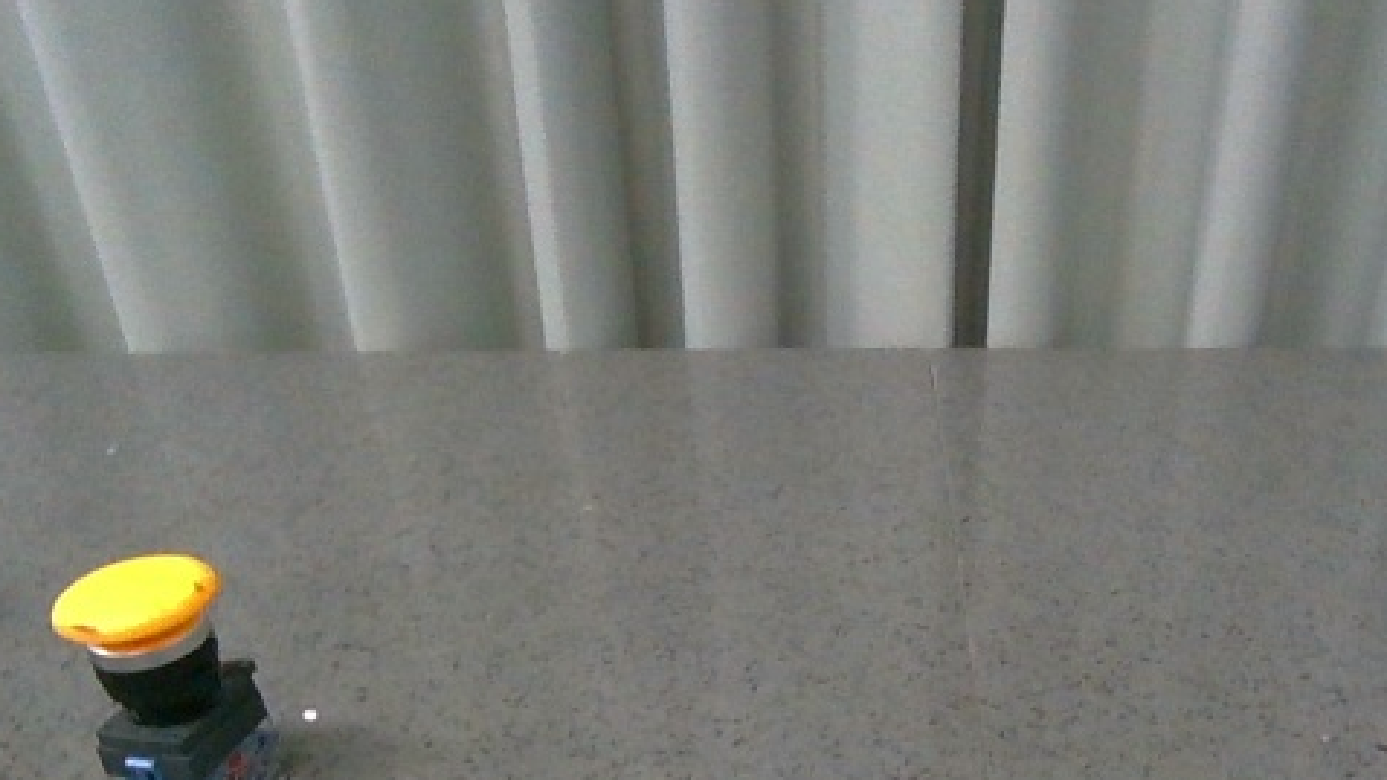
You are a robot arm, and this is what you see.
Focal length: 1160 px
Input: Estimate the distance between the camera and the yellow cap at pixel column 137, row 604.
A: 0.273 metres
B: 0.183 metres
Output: A: 0.273 metres
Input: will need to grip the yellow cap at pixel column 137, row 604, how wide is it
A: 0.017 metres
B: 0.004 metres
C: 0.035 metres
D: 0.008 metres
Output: C: 0.035 metres
